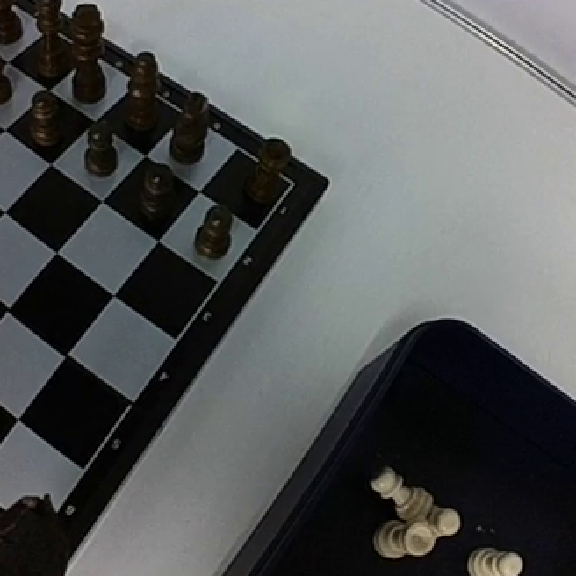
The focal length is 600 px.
Operator: Quick check: the dark blue tray at pixel x=446, y=410 or the black chessmen at pixel x=86, y=27, which is closer to the claw?
A) the dark blue tray
B) the black chessmen
Robot: A) the dark blue tray
